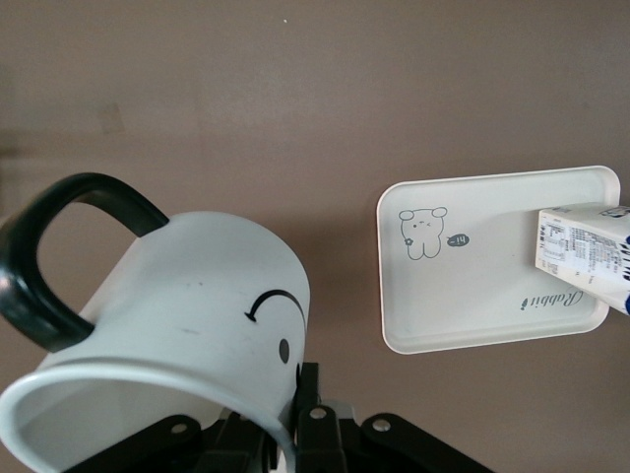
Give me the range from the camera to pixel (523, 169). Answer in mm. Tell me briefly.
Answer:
458 millimetres or so.
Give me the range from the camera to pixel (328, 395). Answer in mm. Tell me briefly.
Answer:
499 millimetres or so.
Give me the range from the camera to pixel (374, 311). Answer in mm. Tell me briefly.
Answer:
481 millimetres or so.
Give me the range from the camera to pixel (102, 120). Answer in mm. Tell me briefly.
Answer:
410 millimetres or so.
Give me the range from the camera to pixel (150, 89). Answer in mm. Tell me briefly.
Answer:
408 millimetres or so.
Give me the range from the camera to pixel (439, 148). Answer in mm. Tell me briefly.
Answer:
445 millimetres or so.
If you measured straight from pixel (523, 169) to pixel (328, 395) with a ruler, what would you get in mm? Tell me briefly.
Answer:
Around 374 millimetres.
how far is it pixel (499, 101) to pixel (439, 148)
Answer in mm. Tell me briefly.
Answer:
roughly 87 millimetres
